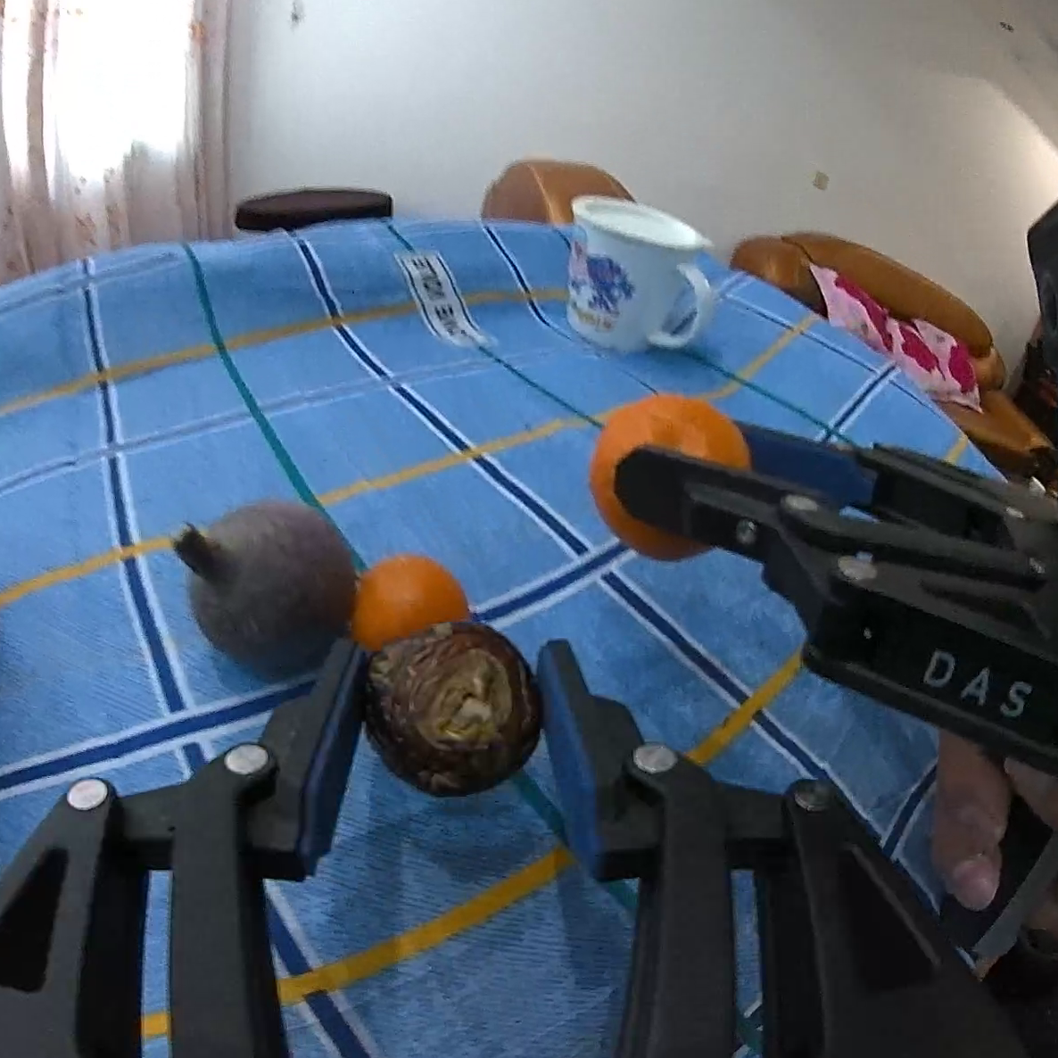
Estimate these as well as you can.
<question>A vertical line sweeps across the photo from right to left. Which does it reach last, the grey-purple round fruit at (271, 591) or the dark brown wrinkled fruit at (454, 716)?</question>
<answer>The grey-purple round fruit.</answer>
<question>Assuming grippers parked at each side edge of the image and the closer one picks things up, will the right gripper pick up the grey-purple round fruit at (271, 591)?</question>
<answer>No.</answer>
